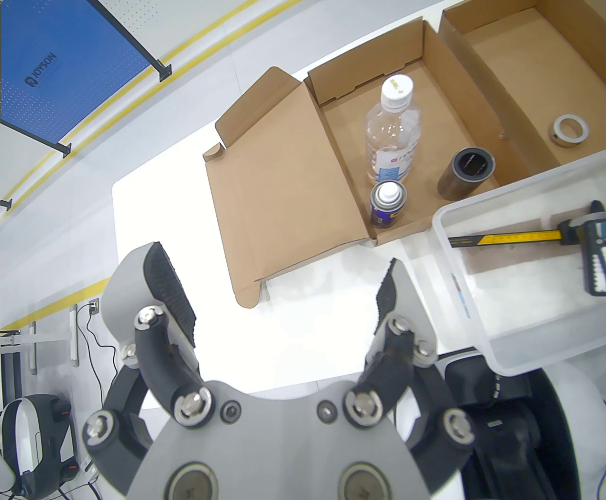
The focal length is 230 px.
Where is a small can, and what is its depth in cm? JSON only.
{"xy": [388, 197], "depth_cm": 28.0}
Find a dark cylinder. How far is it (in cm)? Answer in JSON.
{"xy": [470, 167], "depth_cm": 30.0}
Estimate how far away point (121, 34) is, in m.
1.570
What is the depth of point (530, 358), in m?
0.258
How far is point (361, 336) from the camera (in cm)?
36.5
